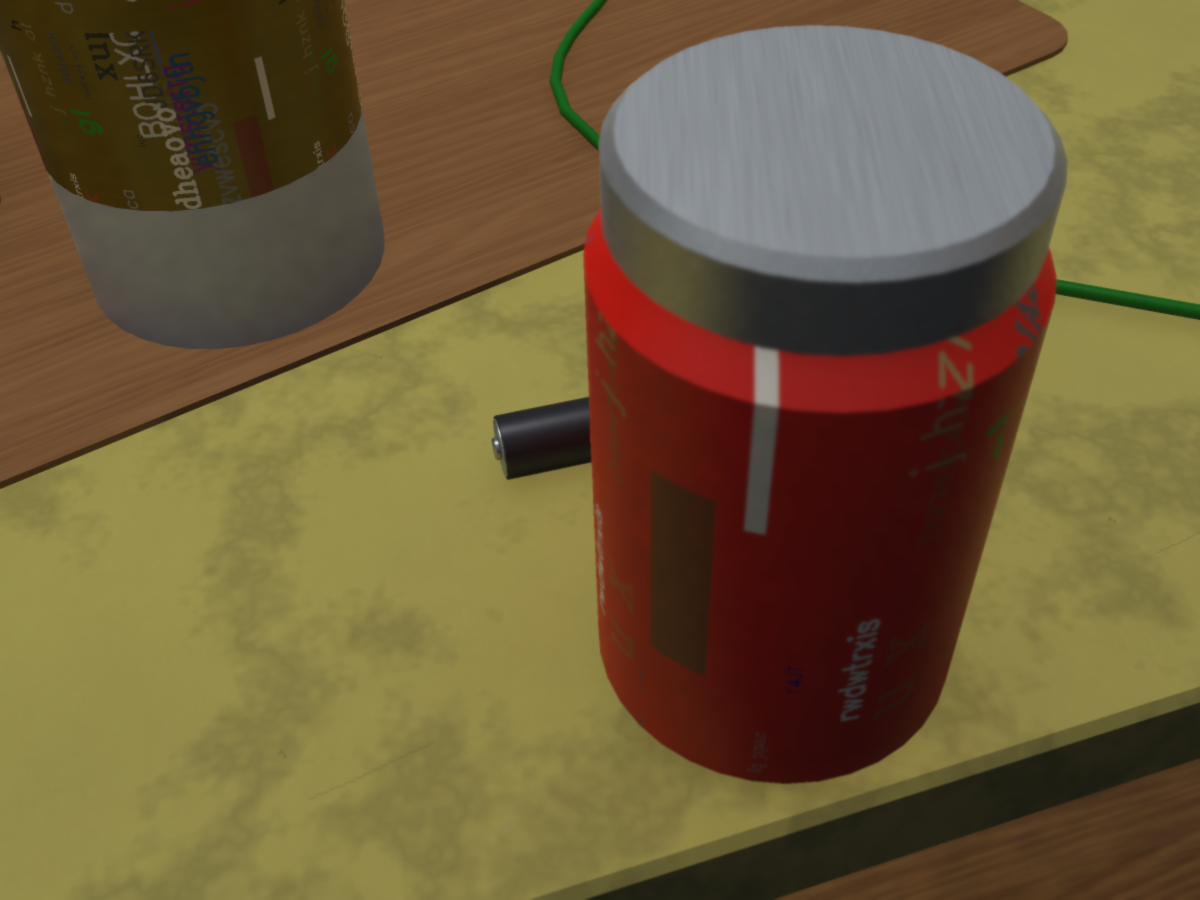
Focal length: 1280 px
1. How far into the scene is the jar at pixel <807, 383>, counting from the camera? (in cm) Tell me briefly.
15.8 cm.
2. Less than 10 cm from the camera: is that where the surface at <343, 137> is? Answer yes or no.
No
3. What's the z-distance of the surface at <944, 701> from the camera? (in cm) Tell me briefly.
Depth: 23.7 cm.
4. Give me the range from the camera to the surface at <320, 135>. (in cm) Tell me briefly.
Somewhere near 29.0 cm.
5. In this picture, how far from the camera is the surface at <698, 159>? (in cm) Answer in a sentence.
It's about 16.2 cm away.
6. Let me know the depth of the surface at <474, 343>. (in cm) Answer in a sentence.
I'd estimate 31.3 cm.
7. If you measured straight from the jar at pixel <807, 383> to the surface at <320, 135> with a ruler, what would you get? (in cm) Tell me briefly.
About 17.2 cm.
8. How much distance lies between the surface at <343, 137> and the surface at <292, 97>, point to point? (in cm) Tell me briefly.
Around 2.2 cm.
